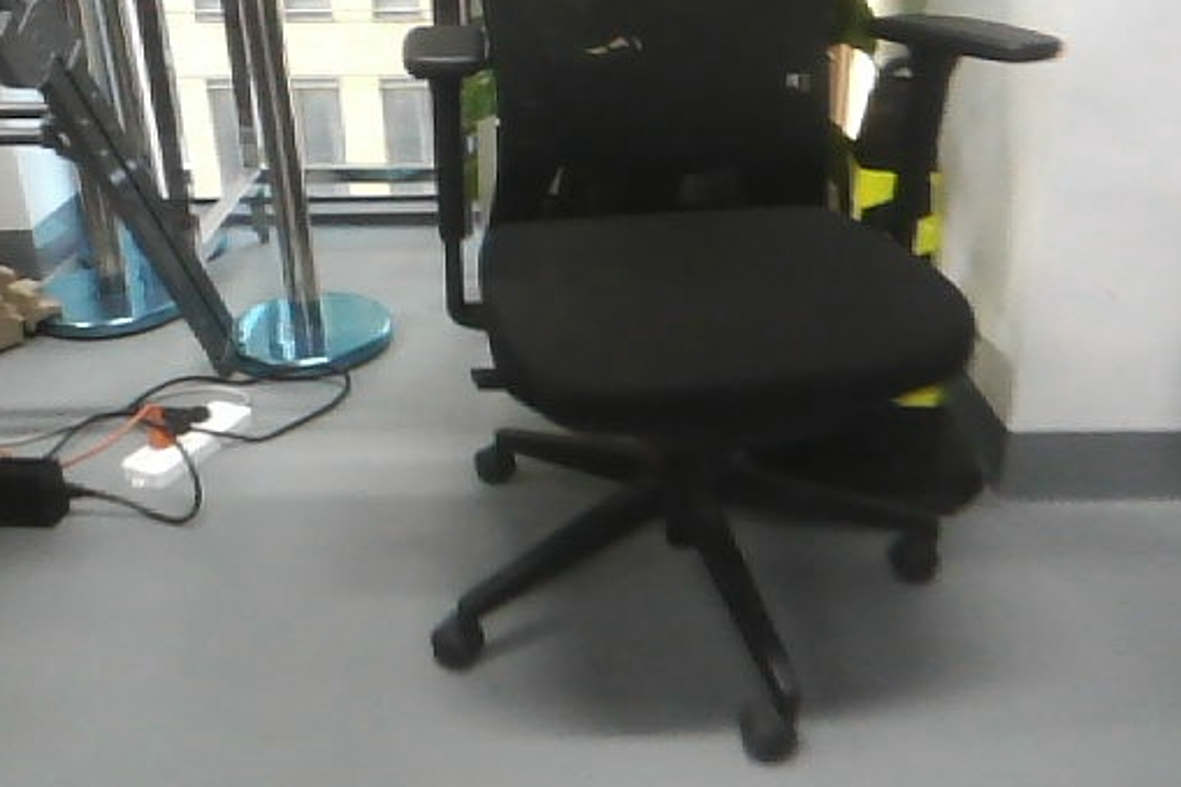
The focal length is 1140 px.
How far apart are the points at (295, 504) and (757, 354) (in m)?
0.85
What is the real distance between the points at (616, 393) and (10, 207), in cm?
181.0
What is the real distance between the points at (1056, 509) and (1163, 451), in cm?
16.9
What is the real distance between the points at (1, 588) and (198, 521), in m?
0.27
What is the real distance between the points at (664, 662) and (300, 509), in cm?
61.6
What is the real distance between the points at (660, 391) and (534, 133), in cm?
48.0
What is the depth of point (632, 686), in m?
1.32
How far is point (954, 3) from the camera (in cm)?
177.2
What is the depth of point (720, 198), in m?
1.56
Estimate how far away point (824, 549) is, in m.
1.56
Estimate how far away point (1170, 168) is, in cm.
148.4
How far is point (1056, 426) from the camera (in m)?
1.62
